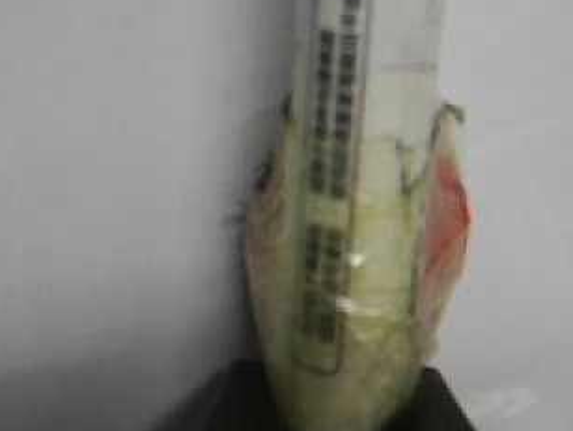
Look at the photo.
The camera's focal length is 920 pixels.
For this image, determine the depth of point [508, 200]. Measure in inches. 4.9
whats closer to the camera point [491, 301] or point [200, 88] point [200, 88]
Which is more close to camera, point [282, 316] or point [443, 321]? point [282, 316]
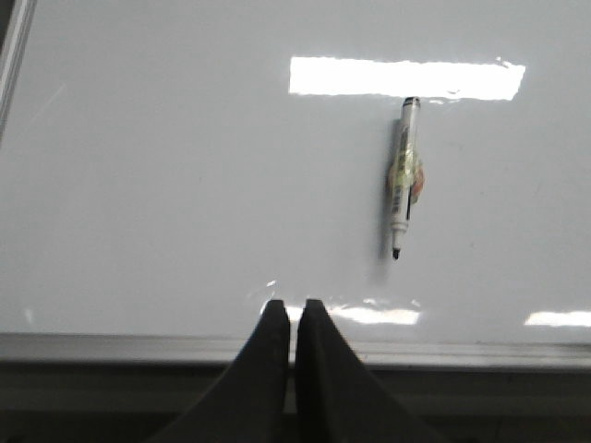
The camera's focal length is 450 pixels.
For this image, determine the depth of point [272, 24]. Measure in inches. 16.4
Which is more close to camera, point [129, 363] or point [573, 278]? point [129, 363]
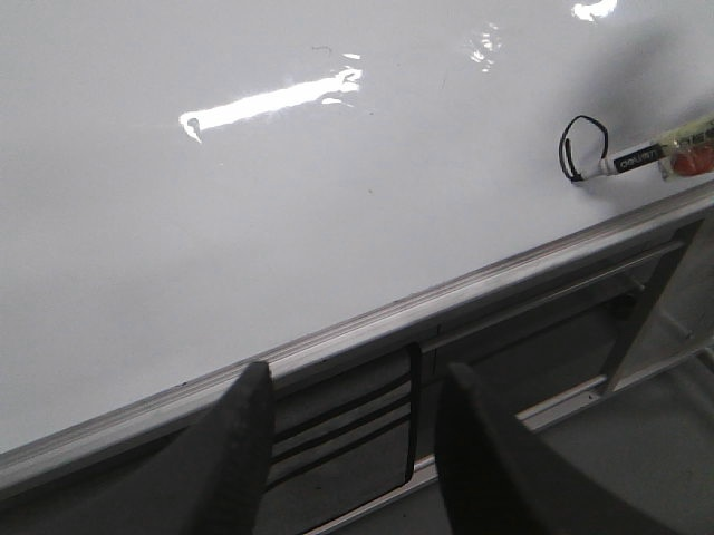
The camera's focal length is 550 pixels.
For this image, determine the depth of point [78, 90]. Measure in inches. 10.8
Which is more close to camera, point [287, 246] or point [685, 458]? point [287, 246]
